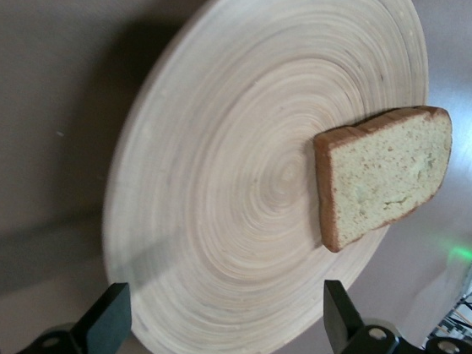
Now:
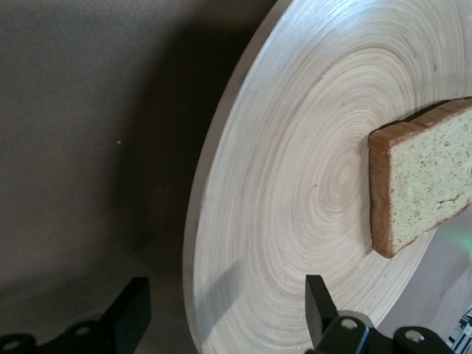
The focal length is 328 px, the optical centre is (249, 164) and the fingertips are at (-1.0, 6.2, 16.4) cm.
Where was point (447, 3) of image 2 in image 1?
[385, 20]
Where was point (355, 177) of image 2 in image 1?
[301, 175]
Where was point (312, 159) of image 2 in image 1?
[251, 156]
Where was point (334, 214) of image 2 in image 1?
[279, 208]
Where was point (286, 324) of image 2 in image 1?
[224, 304]
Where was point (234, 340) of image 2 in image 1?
[162, 310]
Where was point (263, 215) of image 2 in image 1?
[197, 203]
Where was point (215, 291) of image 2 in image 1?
[139, 263]
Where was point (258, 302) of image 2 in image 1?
[193, 281]
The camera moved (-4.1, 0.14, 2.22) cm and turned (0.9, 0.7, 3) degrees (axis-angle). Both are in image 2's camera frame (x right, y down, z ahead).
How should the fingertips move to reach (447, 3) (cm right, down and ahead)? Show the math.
In image 1: (385, 20)
Lens distortion: small
With the camera's turn undone = (385, 20) rotated by (-0.9, -0.7, -3) degrees = (372, 20)
Shift in x = 372 - 447 = -75 px
Pixels from centre = 372 - 249 = 123 px
Depth = (focal length * move right - pixels from centre * move ahead) / shift = (328 * (-4.1) - 123 * 2.22) / (-75) = (-1344.8 - 273.06) / (-75) = -1617.86 / (-75) = 21.6 cm
Right of the camera = (x - centre x) * depth / focal length = (447 - 249) * 21.6 / 328 = 13.0 cm
Down from the camera = (y - centre y) * depth / focal length = (3 - 164) * 21.6 / 328 = -10.6 cm
From the fingertips = (right, down, depth) - fingertips = (13.0, -10.6, 21.6) - (-1.0, 6.2, 16.4) = (14.0, -16.8, 5.2) cm
Would the fingertips close on that exact spot? no
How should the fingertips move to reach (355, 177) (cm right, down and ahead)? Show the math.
In image 1: (301, 175)
Lens distortion: small
With the camera's turn undone = (301, 175) rotated by (-0.9, -0.7, -3) degrees = (298, 178)
Shift in x = 298 - 355 = -57 px
Pixels from centre = 298 - 249 = 49 px
Depth = (focal length * move right - pixels from centre * move ahead) / shift = (328 * (-4.1) - 49 * 2.22) / (-57) = (-1344.8 - 108.78) / (-57) = -1453.58 / (-57) = 25.5 cm
Right of the camera = (x - centre x) * depth / focal length = (355 - 249) * 25.5 / 328 = 8.2 cm
Down from the camera = (y - centre y) * depth / focal length = (177 - 164) * 25.5 / 328 = 1.0 cm
From the fingertips = (right, down, depth) - fingertips = (8.2, 1.0, 25.5) - (-1.0, 6.2, 16.4) = (9.2, -5.2, 9.1) cm
Would the fingertips close on that exact spot? no
